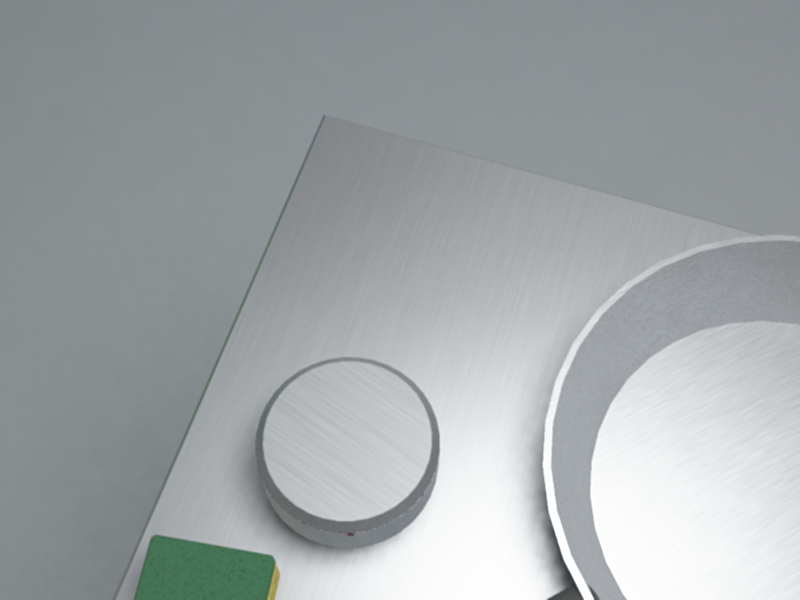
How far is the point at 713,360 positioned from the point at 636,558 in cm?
11.1

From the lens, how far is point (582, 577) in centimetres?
50.1

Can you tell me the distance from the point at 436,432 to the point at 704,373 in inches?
5.67

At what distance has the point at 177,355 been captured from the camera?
4.167 ft

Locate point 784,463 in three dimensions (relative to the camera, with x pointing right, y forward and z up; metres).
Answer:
(0.184, 0.566, -0.078)

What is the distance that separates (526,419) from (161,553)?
0.185 metres

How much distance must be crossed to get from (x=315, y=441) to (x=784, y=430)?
0.228 m

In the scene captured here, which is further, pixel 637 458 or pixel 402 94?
pixel 402 94

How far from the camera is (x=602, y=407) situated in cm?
57.3

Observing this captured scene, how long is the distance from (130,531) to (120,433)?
106 mm

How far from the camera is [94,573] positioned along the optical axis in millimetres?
1164

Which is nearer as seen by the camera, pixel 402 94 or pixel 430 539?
pixel 430 539

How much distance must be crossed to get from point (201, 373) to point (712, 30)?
2.492 feet

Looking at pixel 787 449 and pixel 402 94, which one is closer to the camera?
pixel 787 449

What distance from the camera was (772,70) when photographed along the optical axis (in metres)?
1.443

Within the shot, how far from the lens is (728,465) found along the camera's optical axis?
0.566 metres

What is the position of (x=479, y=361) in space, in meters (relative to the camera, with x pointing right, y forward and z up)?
(0.040, 0.594, -0.031)

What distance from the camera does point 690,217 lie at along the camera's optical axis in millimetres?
632

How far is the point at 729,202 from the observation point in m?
1.358

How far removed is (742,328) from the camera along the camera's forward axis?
598 mm

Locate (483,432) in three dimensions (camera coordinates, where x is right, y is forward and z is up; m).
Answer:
(0.041, 0.577, -0.065)
